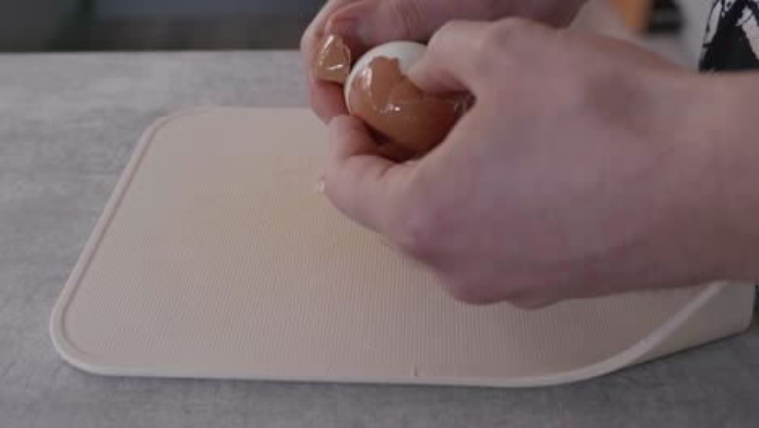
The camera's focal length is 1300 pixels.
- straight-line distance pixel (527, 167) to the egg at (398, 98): 4.6 inches
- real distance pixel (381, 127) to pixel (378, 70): 0.9 inches
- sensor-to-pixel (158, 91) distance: 28.7 inches
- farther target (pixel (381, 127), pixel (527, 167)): pixel (381, 127)
